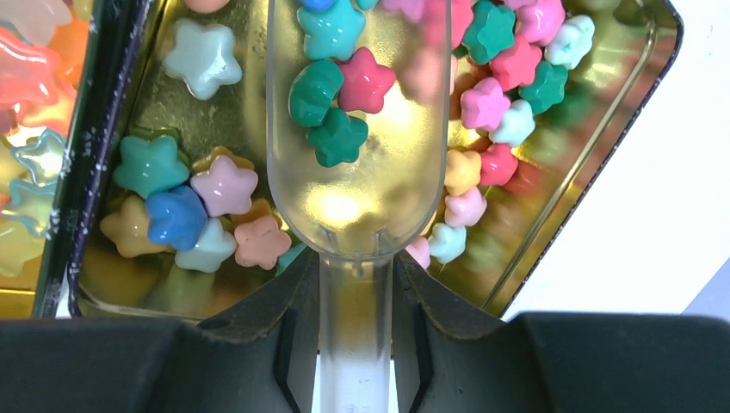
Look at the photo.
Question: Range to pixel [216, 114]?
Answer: Around 14 cm

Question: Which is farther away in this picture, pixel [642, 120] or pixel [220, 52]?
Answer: Pixel [642, 120]

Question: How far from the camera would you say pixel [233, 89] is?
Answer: Around 14 cm

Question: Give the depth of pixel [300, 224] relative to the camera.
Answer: Around 12 cm

